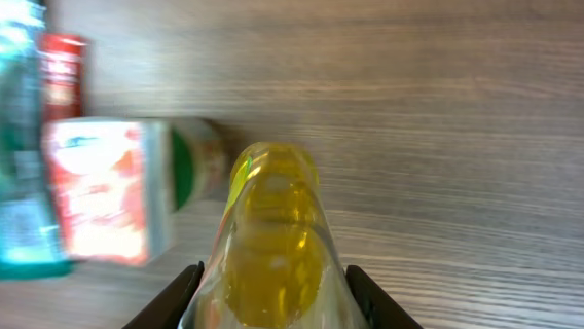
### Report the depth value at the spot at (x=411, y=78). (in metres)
Around 0.236 m

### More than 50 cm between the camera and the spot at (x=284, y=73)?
No

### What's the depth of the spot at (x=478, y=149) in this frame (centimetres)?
Around 23.7 cm

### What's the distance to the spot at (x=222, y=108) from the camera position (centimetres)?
Around 26.0 cm

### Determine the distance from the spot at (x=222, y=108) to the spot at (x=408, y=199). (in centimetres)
Around 15.7 cm

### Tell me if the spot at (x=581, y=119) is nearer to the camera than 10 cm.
No

